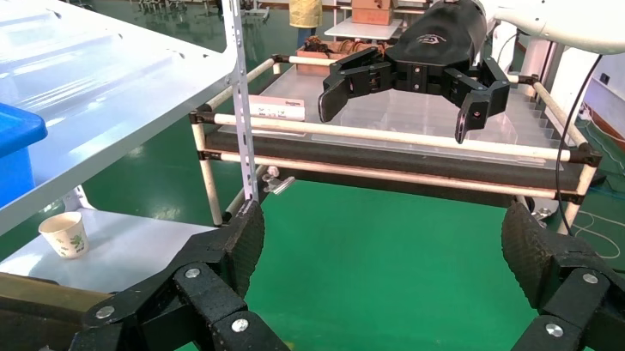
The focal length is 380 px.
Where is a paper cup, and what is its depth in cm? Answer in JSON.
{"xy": [64, 234], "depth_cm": 76.3}
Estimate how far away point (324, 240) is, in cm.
69.8
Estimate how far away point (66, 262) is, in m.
0.786
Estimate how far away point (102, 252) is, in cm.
82.2
